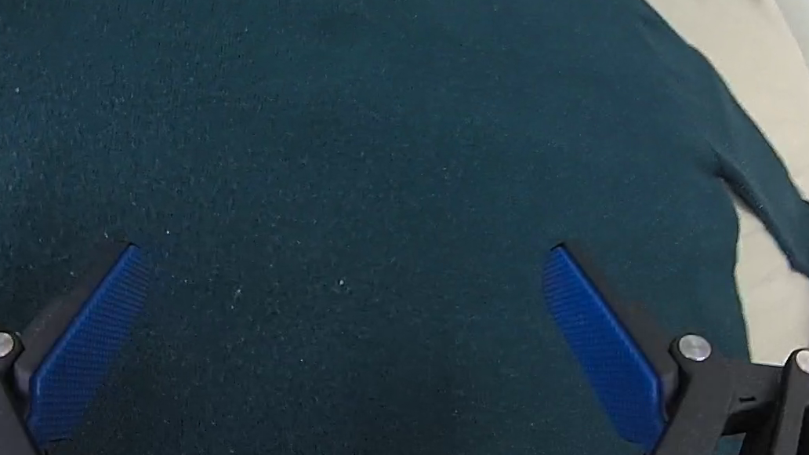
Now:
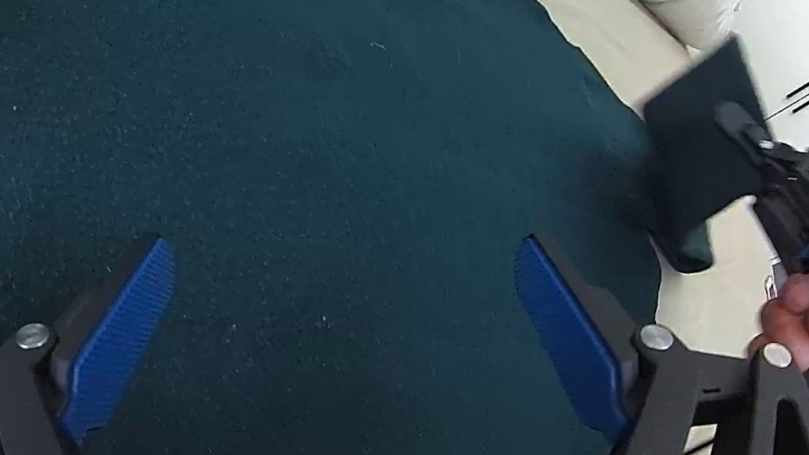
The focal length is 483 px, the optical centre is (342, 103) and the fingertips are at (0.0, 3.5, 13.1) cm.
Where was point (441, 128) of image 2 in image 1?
[476, 77]
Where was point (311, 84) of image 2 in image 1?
[325, 43]
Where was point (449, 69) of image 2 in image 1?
[482, 15]
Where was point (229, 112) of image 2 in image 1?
[232, 75]
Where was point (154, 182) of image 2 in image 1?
[152, 148]
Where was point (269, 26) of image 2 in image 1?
out of view
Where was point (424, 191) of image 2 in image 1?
[458, 145]
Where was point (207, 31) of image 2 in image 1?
out of view
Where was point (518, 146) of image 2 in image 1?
[568, 90]
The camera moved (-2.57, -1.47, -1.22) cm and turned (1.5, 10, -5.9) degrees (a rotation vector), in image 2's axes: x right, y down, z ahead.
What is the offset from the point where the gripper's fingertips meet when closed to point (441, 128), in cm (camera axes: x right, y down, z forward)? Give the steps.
Same point in image 1: (476, 77)
Lens distortion: small
Without the rotation = (476, 77) rotated by (-1.5, -10, 5.9) degrees = (390, 100)
Shift in x = 390 - 441 = -51 px
Pixels from centre = 390 - 342 = 48 px
Depth = (focal length * move right - pixels from centre * move ahead) / shift = (483 * (-2.57) - 48 * (-1.22)) / (-51) = (-1241.31 - (-58.56)) / (-51) = -1182.75 / (-51) = 23.2 cm
Right of the camera = (x - centre x) * depth / focal length = (441 - 342) * 23.2 / 483 = 4.8 cm
Down from the camera = (y - centre y) * depth / focal length = (128 - 103) * 23.2 / 483 = 1.2 cm
From the fingertips = (right, down, depth) - fingertips = (4.8, 1.2, 23.2) - (0.0, 3.5, 13.1) = (4.8, -2.3, 10.1) cm
Between the fingers? no
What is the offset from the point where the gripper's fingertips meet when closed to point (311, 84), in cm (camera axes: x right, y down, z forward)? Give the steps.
Same point in image 1: (325, 43)
Lens distortion: small
Without the rotation = (325, 43) rotated by (-1.5, -10, 5.9) degrees = (245, 49)
Shift in x = 245 - 311 = -66 px
Pixels from centre = 245 - 342 = -97 px
Depth = (focal length * move right - pixels from centre * move ahead) / shift = (483 * (-2.57) - (-97) * (-1.22)) / (-66) = (-1241.31 - 118.34) / (-66) = -1359.65 / (-66) = 20.6 cm
Right of the camera = (x - centre x) * depth / focal length = (311 - 342) * 20.6 / 483 = -1.3 cm
Down from the camera = (y - centre y) * depth / focal length = (84 - 103) * 20.6 / 483 = -0.8 cm
From the fingertips = (right, down, depth) - fingertips = (-1.3, -0.8, 20.6) - (0.0, 3.5, 13.1) = (-1.3, -4.3, 7.5) cm
Between the fingers? no
